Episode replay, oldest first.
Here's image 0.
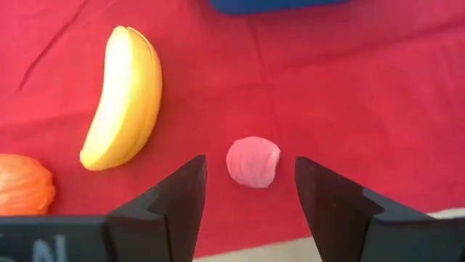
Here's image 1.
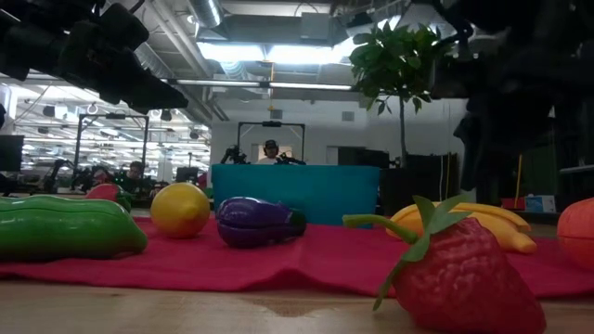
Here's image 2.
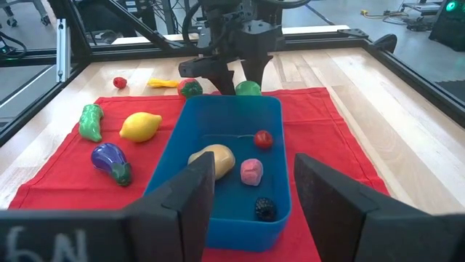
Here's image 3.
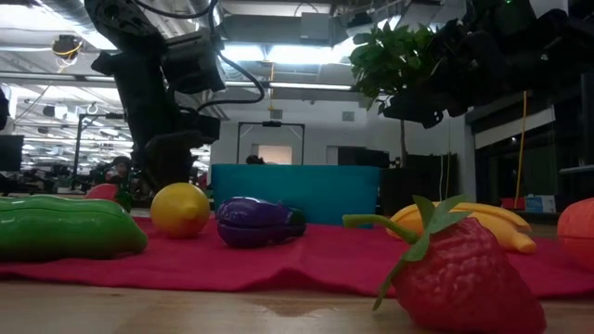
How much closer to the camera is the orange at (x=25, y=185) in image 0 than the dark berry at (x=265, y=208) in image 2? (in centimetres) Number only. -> 10.6
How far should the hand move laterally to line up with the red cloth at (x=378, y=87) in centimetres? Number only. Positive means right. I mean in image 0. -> +8.6
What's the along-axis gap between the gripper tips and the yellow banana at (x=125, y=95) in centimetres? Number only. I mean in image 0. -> 3.6
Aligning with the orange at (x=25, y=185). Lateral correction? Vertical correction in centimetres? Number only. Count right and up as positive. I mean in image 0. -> [-13.1, -2.2]
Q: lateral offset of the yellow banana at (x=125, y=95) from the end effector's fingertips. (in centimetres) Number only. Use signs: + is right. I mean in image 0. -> -7.1
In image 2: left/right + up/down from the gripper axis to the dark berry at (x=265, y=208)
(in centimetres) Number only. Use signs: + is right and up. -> [+2.4, -10.6]
